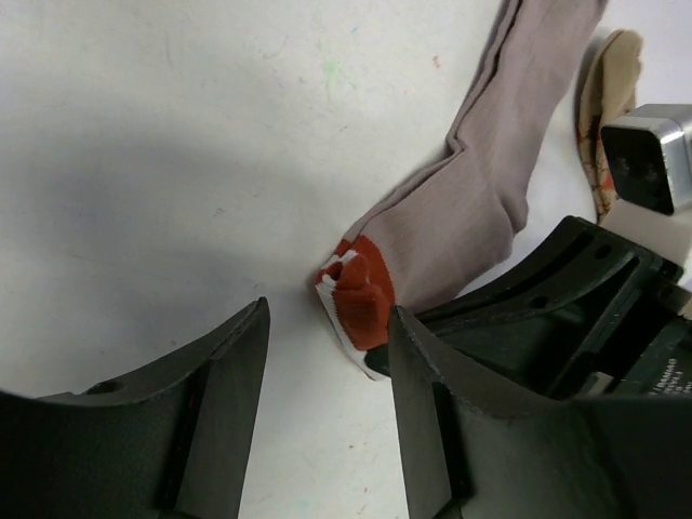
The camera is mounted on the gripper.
est. distance the grey-brown ribbed sock located at (476, 205) to the point at (604, 383): 0.11 meters.
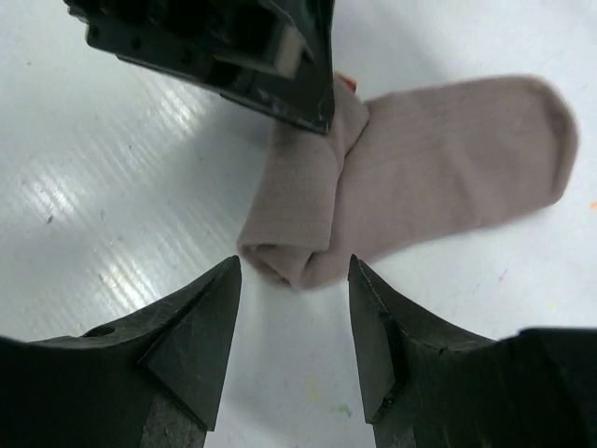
est. distance the sock located at (448, 168) to the point at (411, 102): 0.04 meters.
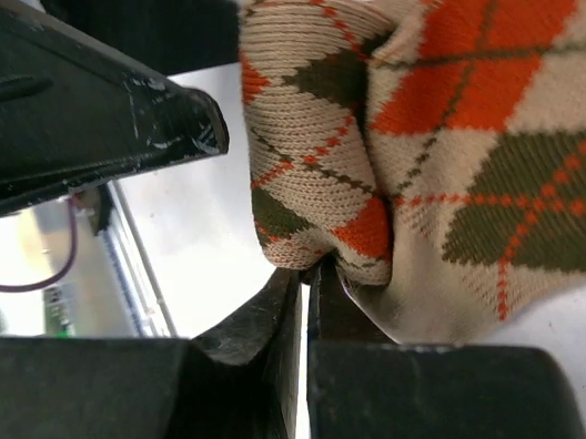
est. distance the point at (209, 175) to the argyle sock located at (327, 165): 0.14 meters.
